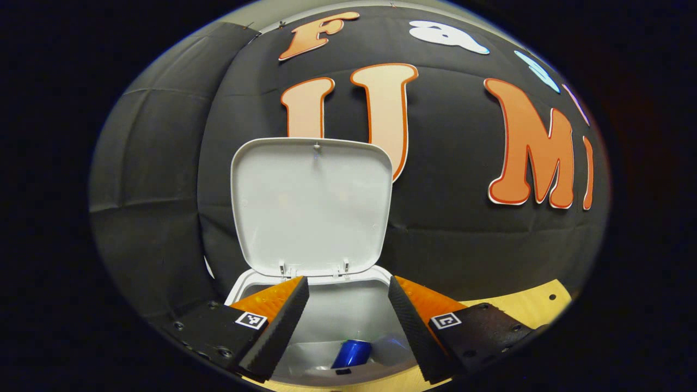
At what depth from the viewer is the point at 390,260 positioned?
382 mm

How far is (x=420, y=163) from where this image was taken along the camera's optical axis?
1.019 ft

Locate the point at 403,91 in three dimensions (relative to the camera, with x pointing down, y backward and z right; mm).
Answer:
(-245, -275, 109)

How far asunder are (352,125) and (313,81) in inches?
7.49

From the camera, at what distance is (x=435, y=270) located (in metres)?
0.361

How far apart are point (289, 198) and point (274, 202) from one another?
2.1cm

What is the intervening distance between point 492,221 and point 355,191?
0.325 metres

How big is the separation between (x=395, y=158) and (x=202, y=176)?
0.556 metres

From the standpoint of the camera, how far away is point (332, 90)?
341 mm

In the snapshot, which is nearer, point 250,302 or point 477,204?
point 250,302

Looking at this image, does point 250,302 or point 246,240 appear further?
point 246,240

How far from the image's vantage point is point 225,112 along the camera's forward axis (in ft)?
1.273

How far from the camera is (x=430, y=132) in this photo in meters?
0.289

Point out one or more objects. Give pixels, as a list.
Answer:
- garbage bin [326,320]
- wooden desktop [537,305]

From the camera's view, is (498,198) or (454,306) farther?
(498,198)

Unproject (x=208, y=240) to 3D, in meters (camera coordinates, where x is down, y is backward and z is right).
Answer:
(0.161, -0.434, -0.475)

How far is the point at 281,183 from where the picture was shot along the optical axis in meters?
0.205

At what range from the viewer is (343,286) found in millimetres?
264
